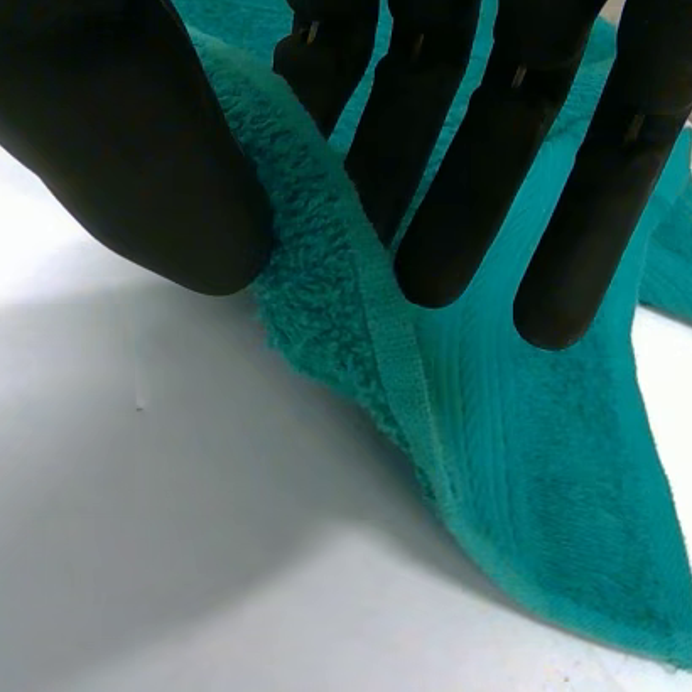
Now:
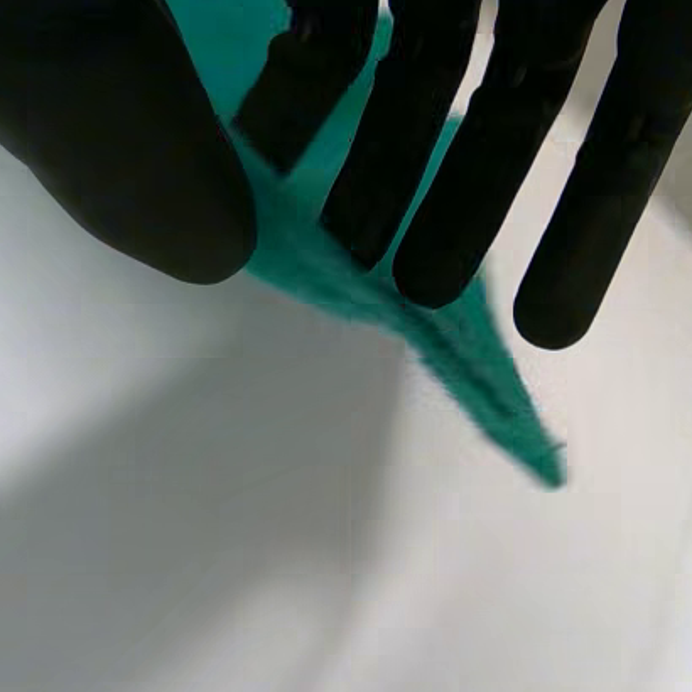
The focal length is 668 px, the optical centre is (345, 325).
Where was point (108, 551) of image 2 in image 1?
out of view
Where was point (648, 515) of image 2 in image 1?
out of view
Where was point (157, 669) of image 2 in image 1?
out of view
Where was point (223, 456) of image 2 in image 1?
out of view
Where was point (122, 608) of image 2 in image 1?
out of view
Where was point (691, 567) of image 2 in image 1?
out of view
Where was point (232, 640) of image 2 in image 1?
out of view
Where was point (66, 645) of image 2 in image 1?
out of view
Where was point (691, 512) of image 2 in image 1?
out of view
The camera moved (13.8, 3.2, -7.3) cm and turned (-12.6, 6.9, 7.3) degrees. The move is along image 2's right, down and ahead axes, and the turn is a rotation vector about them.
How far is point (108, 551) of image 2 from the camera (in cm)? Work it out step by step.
Same point in image 1: out of view, so can't triangulate
Depth by eye ≈ 22.5 cm
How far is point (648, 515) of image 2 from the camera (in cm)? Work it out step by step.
Same point in image 1: out of view, so can't triangulate
Depth by eye ≈ 38.6 cm
